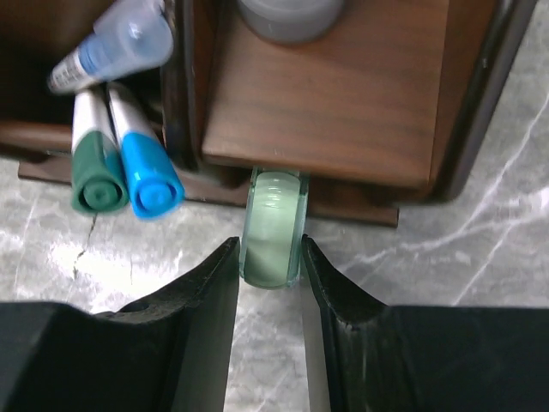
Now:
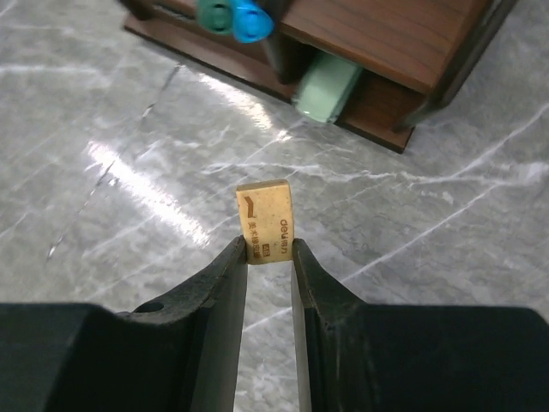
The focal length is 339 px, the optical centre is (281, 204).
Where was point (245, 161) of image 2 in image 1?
hidden
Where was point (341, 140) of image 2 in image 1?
[319, 228]
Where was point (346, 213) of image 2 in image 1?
hidden
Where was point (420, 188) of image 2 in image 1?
[428, 256]
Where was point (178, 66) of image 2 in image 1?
hidden
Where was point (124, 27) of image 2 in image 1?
[21, 175]
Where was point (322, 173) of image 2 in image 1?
hidden
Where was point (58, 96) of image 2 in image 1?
out of view
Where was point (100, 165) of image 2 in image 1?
hidden
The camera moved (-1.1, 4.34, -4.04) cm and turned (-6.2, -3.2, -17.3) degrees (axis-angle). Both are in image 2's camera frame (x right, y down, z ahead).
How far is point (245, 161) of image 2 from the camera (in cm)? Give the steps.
Match in image 1: hidden, so can't triangulate
Depth ≈ 23.1 cm
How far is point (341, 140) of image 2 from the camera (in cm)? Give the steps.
Match in image 1: (319, 228)
Lens distortion: small
Corrected for the turn = (319, 228) rotated by (6.2, 3.2, 17.3) degrees = (334, 205)
Parallax in y = 205 − 140 = 65 px
Pixels from centre = 205 − 204 = 1 px
Depth = (focal length × move down − pixels from centre × move ahead) ÷ parallax = (339 × 4.34 − 1 × (-4.04)) ÷ 65 = (1471.26 − (-4.04)) ÷ 65 = 1475.3 ÷ 65 = 22.7 cm
